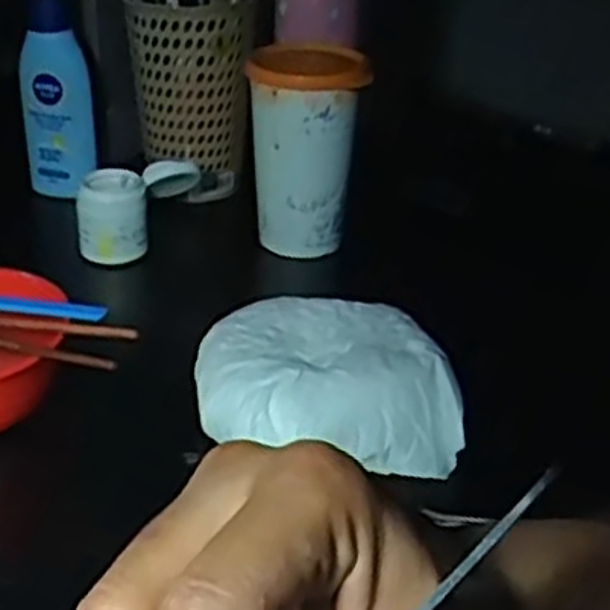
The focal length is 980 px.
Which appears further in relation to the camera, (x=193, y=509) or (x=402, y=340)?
(x=402, y=340)

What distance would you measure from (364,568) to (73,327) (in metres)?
0.277

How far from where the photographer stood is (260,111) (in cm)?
60.3

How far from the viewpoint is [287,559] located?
0.203 m

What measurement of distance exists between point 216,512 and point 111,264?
0.418 m

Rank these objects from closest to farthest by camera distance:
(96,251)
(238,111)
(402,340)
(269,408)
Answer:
(269,408)
(402,340)
(96,251)
(238,111)

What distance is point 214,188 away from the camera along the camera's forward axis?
71.6 cm

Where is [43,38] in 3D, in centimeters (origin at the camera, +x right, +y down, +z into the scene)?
(-17.7, -18.0, 65.4)

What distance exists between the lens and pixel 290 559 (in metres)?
0.204

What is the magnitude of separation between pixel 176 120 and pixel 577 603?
48.7 centimetres

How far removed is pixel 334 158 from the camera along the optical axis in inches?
24.09

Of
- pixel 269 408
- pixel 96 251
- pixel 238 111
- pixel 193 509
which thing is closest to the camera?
pixel 193 509

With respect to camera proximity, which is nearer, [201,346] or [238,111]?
[201,346]

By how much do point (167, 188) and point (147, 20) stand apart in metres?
0.111

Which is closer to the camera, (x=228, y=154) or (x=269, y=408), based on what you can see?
(x=269, y=408)

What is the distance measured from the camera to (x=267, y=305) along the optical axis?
520 millimetres

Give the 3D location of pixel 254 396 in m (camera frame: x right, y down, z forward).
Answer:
(-0.024, 0.042, 0.450)

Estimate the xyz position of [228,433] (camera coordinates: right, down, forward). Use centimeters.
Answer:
(-3.5, 5.9, 45.0)

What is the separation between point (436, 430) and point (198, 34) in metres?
0.331

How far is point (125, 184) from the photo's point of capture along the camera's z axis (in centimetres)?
60.9

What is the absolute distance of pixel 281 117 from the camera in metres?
0.594

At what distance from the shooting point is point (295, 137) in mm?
600

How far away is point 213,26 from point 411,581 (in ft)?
1.630
